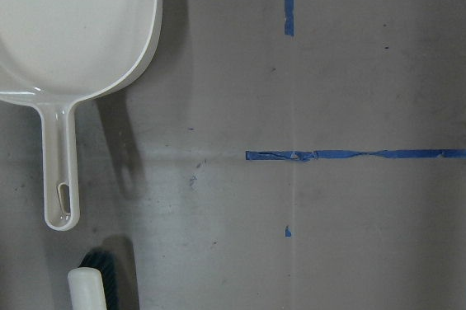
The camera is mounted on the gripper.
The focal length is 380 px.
The distance from the camera to the handle at (59, 151) is 38.0 centimetres.
The breadth of the handle at (59, 151) is about 3.1 centimetres.
The maximum extent of the handle at (59, 151) is roughly 12.7 centimetres.
